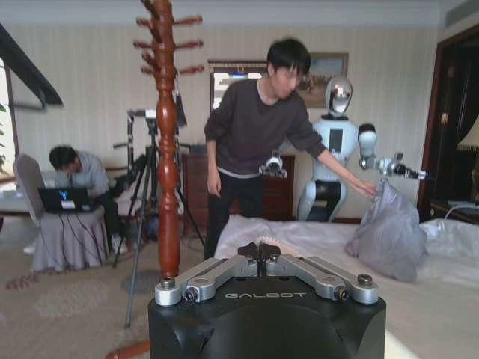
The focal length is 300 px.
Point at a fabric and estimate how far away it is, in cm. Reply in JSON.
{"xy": [247, 127], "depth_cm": 158.9}
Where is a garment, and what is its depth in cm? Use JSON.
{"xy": [247, 190], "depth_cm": 184.9}
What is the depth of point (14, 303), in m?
1.881
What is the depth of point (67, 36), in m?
3.339
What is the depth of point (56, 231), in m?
2.260
